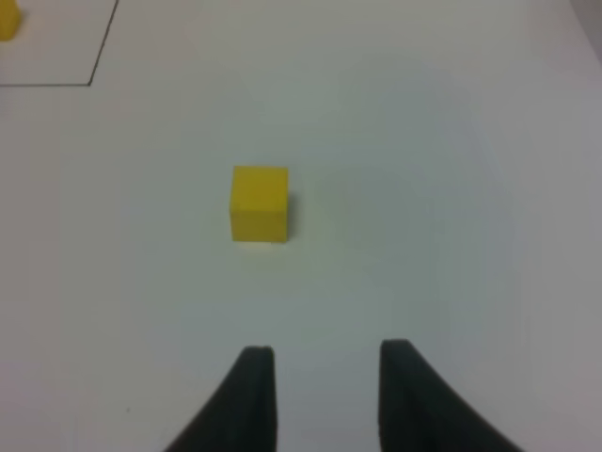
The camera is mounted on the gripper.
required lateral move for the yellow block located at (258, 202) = left
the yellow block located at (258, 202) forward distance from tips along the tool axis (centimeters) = 27.1
